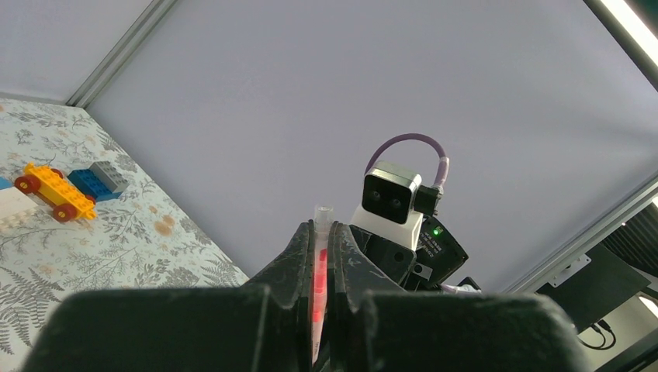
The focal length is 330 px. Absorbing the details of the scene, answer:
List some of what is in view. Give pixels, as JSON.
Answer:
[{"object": "pen cap", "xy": [319, 267]}]

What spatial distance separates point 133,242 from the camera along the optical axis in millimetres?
592

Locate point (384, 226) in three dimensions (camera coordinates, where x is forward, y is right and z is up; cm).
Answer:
(28.1, 4.5, -3.1)

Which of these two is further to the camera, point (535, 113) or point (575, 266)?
point (575, 266)

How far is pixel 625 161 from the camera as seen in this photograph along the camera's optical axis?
0.72 metres

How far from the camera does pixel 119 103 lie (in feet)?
2.62

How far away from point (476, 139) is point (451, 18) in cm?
26.8

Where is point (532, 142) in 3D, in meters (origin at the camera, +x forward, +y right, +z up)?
(0.732, 0.447, 0.103)

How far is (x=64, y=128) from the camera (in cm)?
67.8

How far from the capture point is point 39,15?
1.898 ft

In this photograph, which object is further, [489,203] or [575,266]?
[575,266]

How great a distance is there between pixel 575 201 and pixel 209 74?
0.88m

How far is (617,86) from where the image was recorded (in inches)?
27.55

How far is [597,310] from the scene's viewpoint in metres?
0.81

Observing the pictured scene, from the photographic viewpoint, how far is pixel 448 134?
74.6cm

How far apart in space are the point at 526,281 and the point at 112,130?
104.6 cm

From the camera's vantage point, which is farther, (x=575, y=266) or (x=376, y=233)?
(x=575, y=266)

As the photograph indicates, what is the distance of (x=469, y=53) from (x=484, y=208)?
347mm
